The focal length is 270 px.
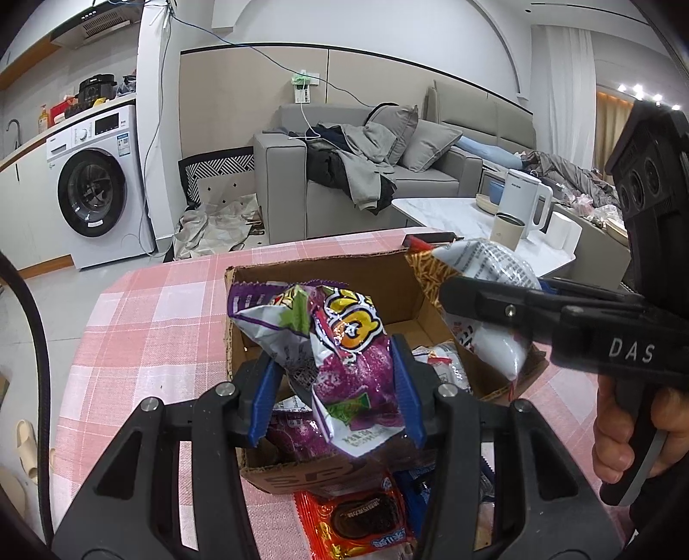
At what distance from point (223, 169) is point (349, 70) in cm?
146.8

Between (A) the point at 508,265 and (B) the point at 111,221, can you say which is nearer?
(A) the point at 508,265

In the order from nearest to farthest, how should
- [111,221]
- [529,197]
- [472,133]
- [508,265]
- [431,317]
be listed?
1. [508,265]
2. [431,317]
3. [529,197]
4. [111,221]
5. [472,133]

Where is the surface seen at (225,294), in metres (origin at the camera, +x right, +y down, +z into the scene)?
(-0.193, 0.041, 0.427)

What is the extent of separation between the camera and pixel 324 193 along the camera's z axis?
1556 mm

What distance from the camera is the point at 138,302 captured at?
15.13 inches

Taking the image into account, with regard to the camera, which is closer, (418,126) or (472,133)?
(418,126)

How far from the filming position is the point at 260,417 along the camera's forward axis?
7.3 cm

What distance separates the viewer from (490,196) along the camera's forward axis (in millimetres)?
1226

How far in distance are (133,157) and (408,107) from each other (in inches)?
77.26

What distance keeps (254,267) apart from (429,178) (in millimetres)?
1797

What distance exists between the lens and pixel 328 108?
1971 mm

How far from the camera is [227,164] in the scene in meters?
2.072

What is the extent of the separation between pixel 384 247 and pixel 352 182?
3.374 ft

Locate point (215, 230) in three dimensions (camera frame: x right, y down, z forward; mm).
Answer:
(-911, -295, 1824)

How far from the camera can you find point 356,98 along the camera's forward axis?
2.099m

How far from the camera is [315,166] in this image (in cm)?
145.6
